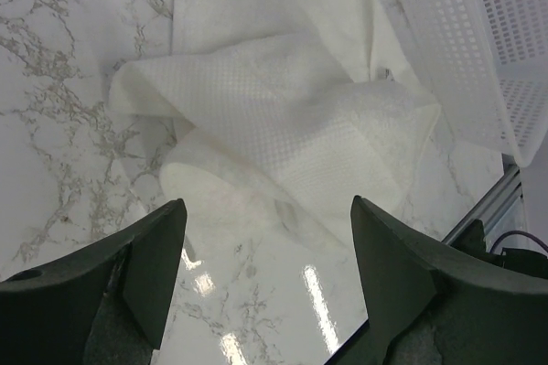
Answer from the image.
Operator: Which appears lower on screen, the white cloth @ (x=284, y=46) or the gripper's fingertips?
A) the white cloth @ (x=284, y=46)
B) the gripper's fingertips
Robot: B
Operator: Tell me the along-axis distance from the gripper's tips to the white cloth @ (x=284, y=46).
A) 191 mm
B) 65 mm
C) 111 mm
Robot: A
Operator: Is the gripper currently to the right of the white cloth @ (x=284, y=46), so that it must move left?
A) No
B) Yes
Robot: A
